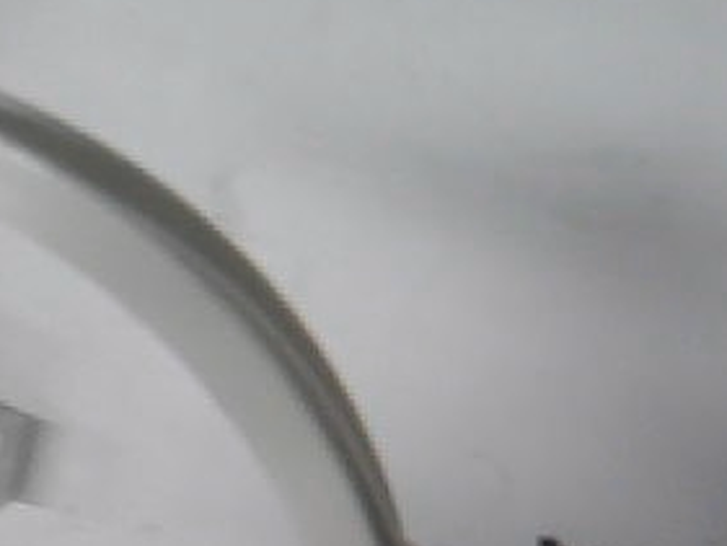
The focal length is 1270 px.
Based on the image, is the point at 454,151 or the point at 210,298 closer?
the point at 210,298

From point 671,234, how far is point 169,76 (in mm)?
120

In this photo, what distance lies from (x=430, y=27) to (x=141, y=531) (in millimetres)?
136

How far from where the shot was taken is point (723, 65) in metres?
0.28

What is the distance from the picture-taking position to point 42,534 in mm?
306

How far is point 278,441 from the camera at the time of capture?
0.341 feet

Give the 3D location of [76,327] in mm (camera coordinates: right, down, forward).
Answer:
(-67, 13, 302)

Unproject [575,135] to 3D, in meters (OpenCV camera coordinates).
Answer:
(0.048, -0.031, 0.287)

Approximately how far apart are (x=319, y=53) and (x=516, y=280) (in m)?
0.07

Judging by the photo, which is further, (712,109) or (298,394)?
(712,109)

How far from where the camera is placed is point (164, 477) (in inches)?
11.86

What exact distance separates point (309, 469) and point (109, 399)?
0.21 m

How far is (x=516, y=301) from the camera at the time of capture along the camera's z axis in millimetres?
290

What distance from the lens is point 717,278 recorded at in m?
0.28

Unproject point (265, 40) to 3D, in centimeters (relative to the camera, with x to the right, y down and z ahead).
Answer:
(-2.2, -5.3, 29.4)

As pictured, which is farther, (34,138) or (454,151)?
(454,151)

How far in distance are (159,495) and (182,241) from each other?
207 mm

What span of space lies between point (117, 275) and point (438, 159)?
0.634ft

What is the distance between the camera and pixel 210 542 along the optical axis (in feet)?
0.99

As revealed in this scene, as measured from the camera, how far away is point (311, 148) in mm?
294

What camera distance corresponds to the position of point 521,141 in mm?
289
